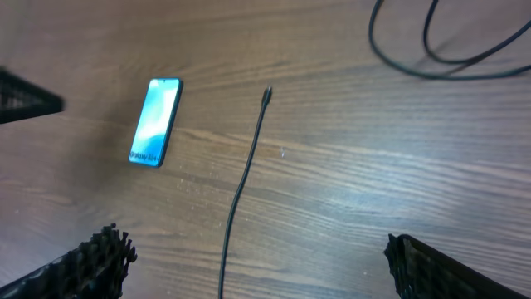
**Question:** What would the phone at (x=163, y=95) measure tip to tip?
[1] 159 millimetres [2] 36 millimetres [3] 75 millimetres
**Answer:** 1

